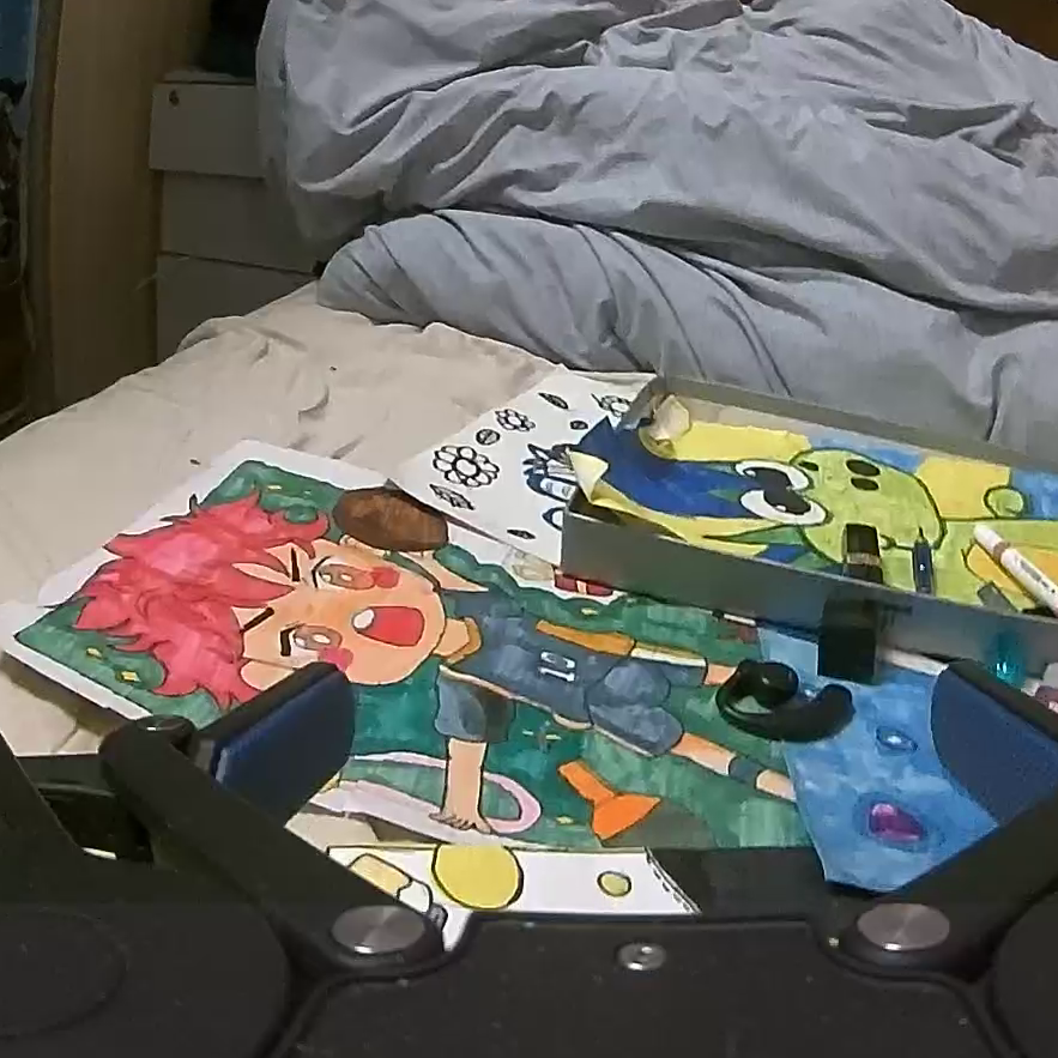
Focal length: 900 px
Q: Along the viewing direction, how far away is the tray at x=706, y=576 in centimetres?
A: 43.5 centimetres.
